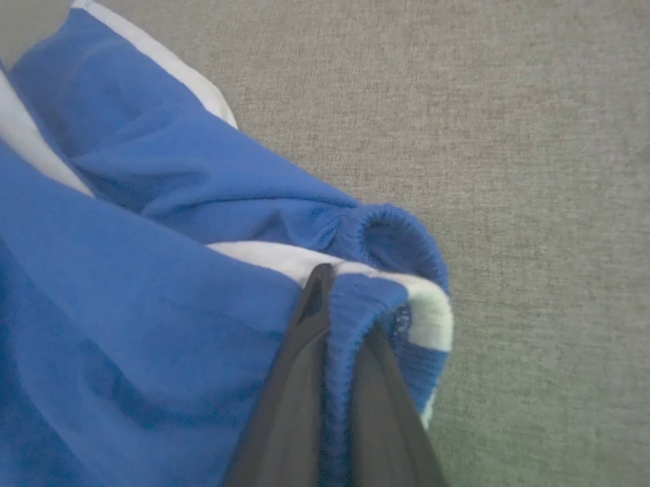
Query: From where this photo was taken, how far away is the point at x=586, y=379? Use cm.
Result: Approx. 8.8 cm.
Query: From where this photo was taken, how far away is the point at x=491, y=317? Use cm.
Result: Approx. 9.7 cm.
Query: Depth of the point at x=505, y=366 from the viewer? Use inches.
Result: Approx. 3.7 in.
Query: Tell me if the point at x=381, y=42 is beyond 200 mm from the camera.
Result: No.
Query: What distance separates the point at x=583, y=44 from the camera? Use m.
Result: Approx. 0.113 m.
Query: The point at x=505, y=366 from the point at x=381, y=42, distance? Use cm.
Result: Approx. 12.5 cm.
